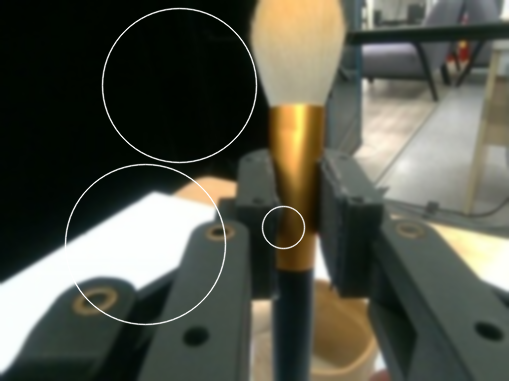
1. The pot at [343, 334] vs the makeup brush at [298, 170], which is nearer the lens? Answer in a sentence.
Of the pot at [343, 334] and the makeup brush at [298, 170], the camera is closer to the makeup brush.
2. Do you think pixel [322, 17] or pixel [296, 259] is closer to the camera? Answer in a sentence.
Looking at pixel [322, 17] and pixel [296, 259], the camera sits closer to pixel [322, 17].
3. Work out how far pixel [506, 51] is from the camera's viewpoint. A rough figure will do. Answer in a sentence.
Pixel [506, 51] lies at roughly 44 inches from the camera.
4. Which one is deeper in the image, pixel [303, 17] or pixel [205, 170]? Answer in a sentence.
For pixel [205, 170] versus pixel [303, 17], the deeper object is pixel [205, 170].
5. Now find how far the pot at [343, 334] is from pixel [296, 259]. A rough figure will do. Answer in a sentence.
The estimated distance from the pot at [343, 334] to pixel [296, 259] is 6 inches.
